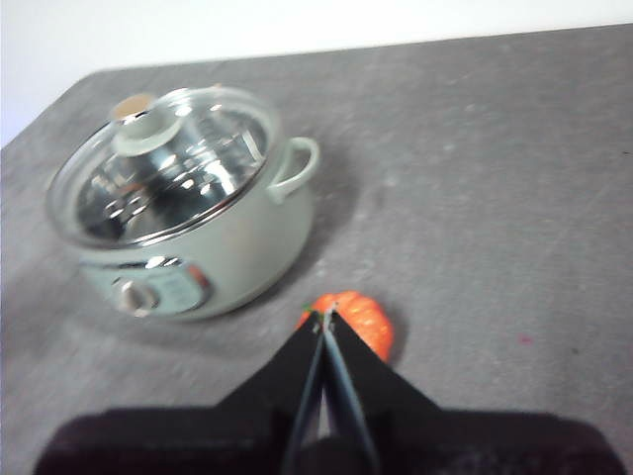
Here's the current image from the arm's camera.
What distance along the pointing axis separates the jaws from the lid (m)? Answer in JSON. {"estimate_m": 0.372}
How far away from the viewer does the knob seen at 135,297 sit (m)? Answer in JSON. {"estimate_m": 0.392}
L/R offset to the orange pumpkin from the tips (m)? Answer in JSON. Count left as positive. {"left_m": -0.031}
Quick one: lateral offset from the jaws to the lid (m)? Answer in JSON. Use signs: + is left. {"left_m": 0.161}
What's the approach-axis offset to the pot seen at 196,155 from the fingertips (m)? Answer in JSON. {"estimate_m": 0.388}
